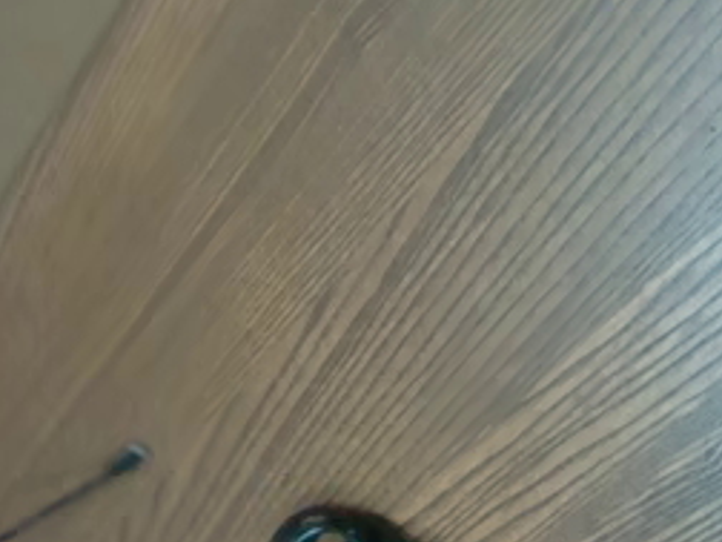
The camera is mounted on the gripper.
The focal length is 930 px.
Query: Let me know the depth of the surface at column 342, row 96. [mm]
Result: 526 millimeters, roughly.
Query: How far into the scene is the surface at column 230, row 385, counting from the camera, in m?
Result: The depth is 0.585 meters.
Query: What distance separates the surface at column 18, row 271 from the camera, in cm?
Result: Approximately 70.9 centimeters.
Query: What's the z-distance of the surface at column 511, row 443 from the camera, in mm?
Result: Estimated at 471 millimeters.
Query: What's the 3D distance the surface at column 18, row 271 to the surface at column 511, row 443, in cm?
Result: Roughly 41.6 centimeters.
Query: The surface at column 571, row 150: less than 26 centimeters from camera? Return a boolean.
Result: false
